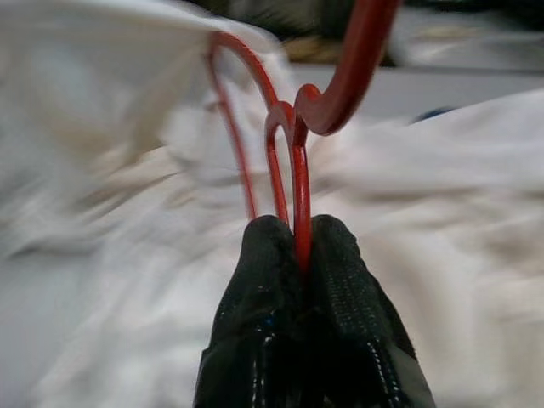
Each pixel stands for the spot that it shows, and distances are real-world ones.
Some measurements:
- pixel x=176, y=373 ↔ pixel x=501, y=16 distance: 118 cm
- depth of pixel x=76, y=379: 19 cm
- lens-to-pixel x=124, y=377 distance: 17 cm
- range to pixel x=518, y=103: 17 cm
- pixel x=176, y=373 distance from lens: 16 cm
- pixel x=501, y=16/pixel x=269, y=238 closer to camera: pixel x=269, y=238
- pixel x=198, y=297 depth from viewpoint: 20 cm
